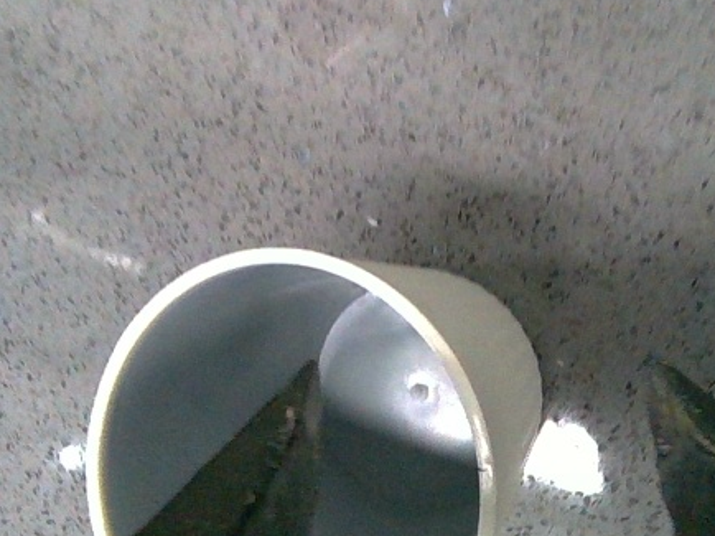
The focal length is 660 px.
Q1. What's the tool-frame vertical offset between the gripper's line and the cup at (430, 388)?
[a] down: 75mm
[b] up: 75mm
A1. a

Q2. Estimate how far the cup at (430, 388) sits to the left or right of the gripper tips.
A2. Left: 5mm

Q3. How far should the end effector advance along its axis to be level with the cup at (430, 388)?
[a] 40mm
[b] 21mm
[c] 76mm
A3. c

